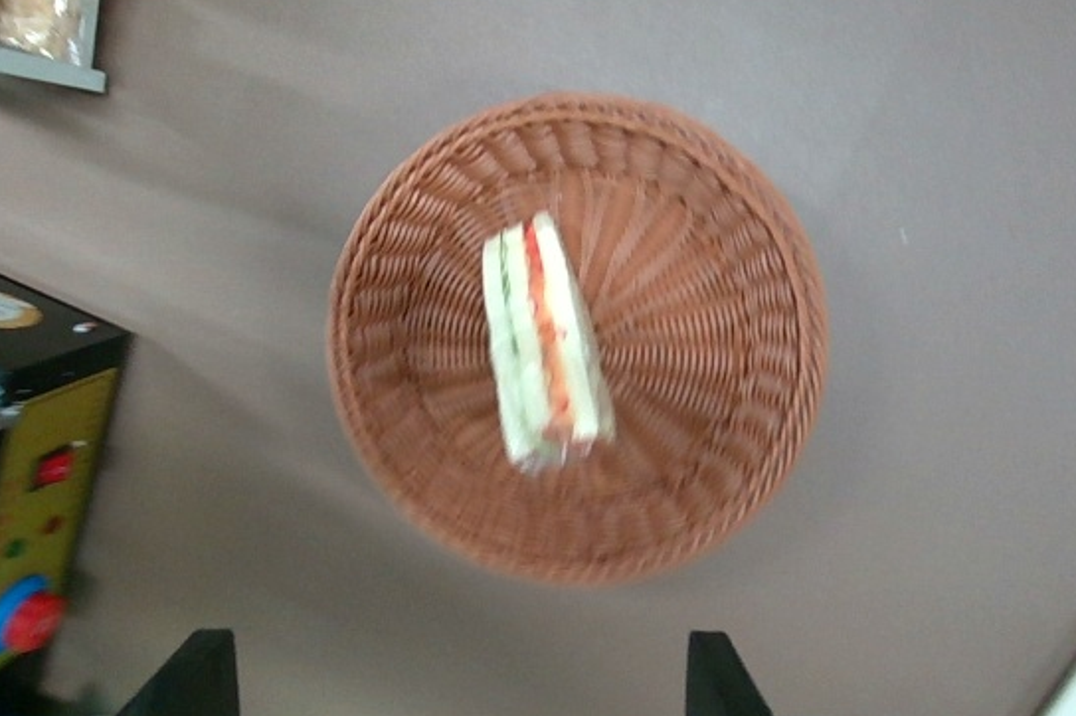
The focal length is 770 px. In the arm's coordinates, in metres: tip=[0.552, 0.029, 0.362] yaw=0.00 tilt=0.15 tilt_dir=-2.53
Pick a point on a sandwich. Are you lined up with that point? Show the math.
Sandwich: at (540, 345)
Spot straight below the gripper: (556, 380)
Gap right in the image ≈ -0.009 m
Gap up in the image ≈ 0.016 m
Image right, in the arm's axes = (cos(yaw), sin(yaw)) = (cos(0.00), sin(0.00)) = (1.000, 0.000)
Image up, in the arm's axes = (-sin(yaw), cos(yaw)) = (0.000, 1.000)
Move = gap right × image right + gap up × image up = -0.009 × (1.000, 0.000) + 0.016 × (0.000, 1.000) = (-0.009, 0.016) m
Target = tip + move = (0.552, 0.029) + (-0.009, 0.016) = (0.543, 0.045) m
Length of the move = √((-0.009)² + 0.016²) = 0.018 m
Lined up (within 0.02 m)? 0.018 < 0.02, so yes
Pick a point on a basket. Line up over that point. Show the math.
Basket: at (717, 426)
Spot straight below the gripper: (556, 380)
Gap right in the image ≈ 0.096 m
Gap up in the image ≈ -0.050 m
Image right, in the arm's axes = (cos(yaw), sin(yaw)) = (cos(0.00), sin(0.00)) = (1.000, 0.000)
Image up, in the arm's axes = (-sin(yaw), cos(yaw)) = (0.000, 1.000)
Move = gap right × image right + gap up × image up = 0.096 × (1.000, 0.000) + (-0.050) × (0.000, 1.000) = (0.096, -0.050) m
Target = tip + move = (0.552, 0.029) + (0.096, -0.050) = (0.648, -0.021) m
Length of the move = √(0.096² + (-0.050)²) = 0.108 m
Lined up already (within 0.02 m)? 0.108 ≥ 0.02, so no
